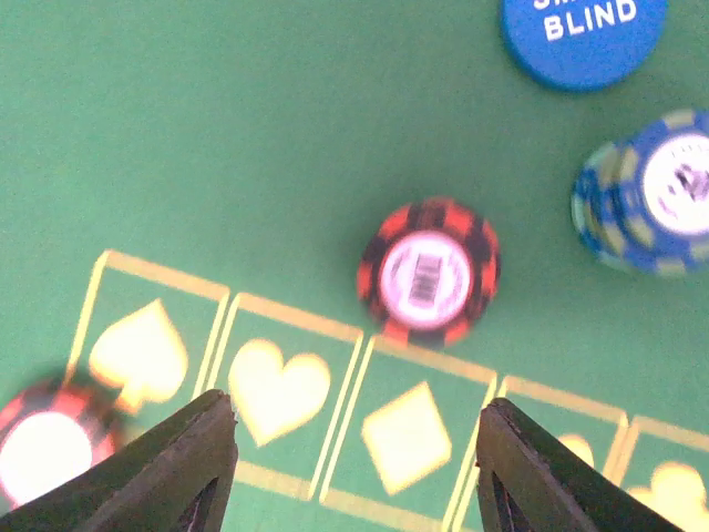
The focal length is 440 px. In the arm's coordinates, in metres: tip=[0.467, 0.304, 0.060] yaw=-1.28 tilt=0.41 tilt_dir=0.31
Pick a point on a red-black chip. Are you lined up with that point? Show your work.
Red-black chip: at (429, 273)
Going straight down, the gripper lands at: (361, 365)
Gap right in the picture ≈ 0.020 m
Gap up in the picture ≈ 0.031 m
Picture right, in the arm's axes = (cos(yaw), sin(yaw)) = (cos(-1.28), sin(-1.28)) = (0.287, -0.958)
Picture up, in the arm's axes = (-sin(yaw), cos(yaw)) = (0.958, 0.287)
Move = gap right * picture right + gap up * picture up = 0.020 * (0.287, -0.958) + 0.031 * (0.958, 0.287) = (0.035, -0.010) m
Goal = tip + move = (0.467, 0.304) + (0.035, -0.010) = (0.502, 0.294) m
Distance to move = sqrt(0.035^2 + (-0.010)^2) = 0.036 m
Lined up (within 0.02 m)? 0.036 >= 0.02, so no
